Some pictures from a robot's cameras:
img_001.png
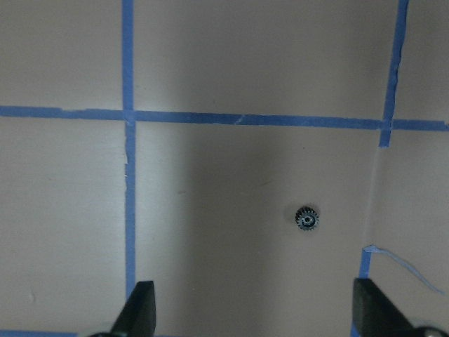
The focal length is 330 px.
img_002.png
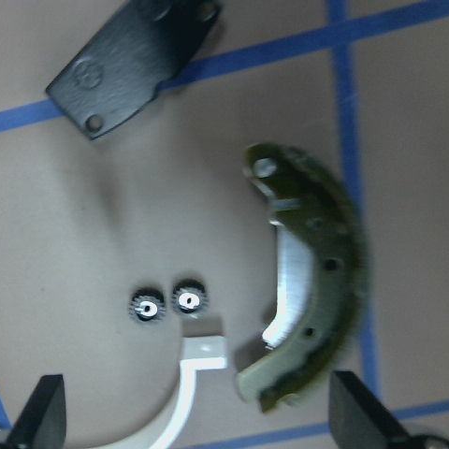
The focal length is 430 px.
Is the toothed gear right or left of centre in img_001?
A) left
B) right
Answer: B
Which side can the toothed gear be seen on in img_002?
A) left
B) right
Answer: A
